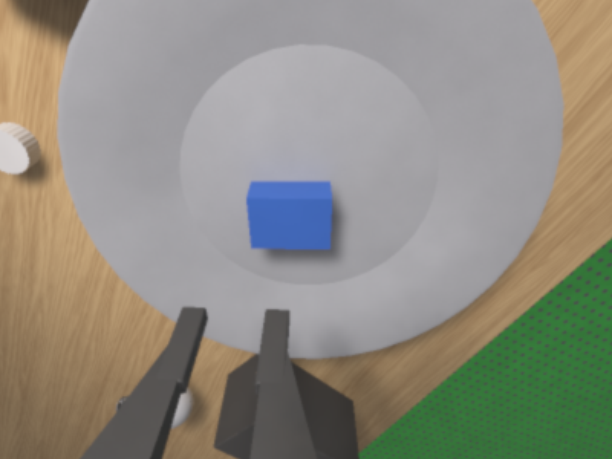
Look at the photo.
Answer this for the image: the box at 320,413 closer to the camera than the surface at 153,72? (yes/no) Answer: no
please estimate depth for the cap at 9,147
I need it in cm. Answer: roughly 19.6 centimetres
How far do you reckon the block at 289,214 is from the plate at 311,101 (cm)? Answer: roughly 5.6 centimetres
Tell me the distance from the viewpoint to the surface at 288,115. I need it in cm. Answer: roughly 19.4 centimetres
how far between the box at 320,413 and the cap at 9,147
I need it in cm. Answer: roughly 25.3 centimetres
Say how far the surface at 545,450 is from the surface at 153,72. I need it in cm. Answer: roughly 260.4 centimetres
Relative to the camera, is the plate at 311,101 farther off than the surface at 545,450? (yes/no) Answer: no
